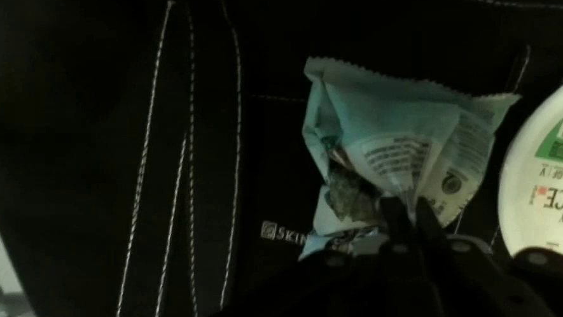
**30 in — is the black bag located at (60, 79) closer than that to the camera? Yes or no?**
yes

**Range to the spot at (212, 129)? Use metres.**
0.266 m.

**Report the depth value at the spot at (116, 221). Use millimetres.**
I'd estimate 326 mm.

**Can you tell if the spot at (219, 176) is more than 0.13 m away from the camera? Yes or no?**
yes

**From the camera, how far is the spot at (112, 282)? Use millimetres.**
327 mm, roughly.

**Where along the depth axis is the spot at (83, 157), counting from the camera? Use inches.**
I'd say 12.5 in.

